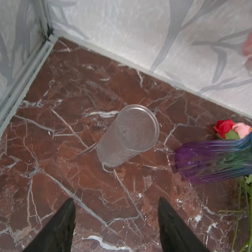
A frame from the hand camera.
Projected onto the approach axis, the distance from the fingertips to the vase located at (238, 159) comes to 14.1 cm.
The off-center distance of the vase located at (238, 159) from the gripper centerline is 22.7 cm right.
